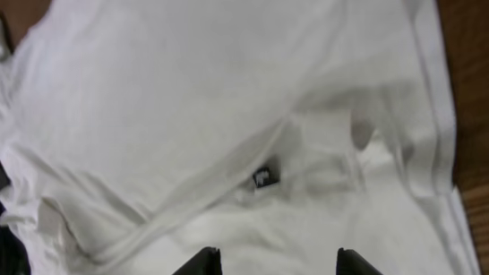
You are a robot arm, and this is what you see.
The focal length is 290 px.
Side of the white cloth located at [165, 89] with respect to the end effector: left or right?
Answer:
Left.
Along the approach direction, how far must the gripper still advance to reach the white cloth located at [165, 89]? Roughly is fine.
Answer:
Roughly 0.15 m.
